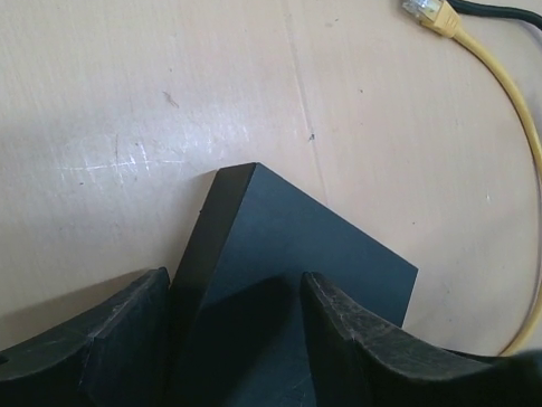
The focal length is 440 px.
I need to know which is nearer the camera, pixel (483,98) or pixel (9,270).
In the depth comparison of pixel (483,98) and pixel (9,270), the closer one is pixel (9,270).
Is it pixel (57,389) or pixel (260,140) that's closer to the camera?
Of pixel (260,140) and pixel (57,389), the one nearer the lens is pixel (57,389).
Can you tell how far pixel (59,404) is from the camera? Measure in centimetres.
The depth at pixel (59,404) is 6.7 cm.
